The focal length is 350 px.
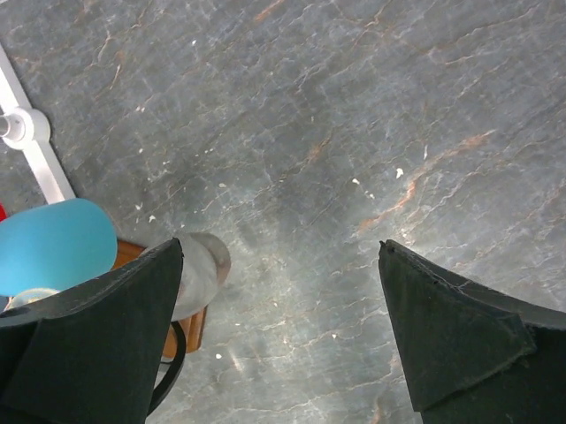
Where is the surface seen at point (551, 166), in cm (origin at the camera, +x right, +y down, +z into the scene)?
(26.6, -4.6, 33.8)

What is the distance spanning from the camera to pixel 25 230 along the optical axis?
0.899 ft

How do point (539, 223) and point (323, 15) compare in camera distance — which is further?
point (323, 15)

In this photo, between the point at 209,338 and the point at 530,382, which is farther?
the point at 209,338

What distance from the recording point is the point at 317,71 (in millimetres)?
383

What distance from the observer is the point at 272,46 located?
1.286ft

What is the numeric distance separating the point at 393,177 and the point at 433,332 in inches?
11.76

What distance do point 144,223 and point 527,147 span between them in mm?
451

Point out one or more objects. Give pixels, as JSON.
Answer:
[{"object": "clear glass", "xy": [202, 274]}]

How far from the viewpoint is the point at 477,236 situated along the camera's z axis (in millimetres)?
361

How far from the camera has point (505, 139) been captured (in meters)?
0.34

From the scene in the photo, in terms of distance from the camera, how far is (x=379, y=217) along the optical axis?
384 mm

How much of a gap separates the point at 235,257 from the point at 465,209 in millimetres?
267

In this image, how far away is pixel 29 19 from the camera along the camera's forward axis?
0.47m

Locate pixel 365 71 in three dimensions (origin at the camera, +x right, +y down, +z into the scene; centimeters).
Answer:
(8.9, -15.3, 37.1)

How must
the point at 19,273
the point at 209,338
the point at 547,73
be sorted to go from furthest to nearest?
the point at 209,338
the point at 547,73
the point at 19,273

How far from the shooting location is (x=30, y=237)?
27.3cm

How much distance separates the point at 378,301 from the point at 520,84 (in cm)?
26.7
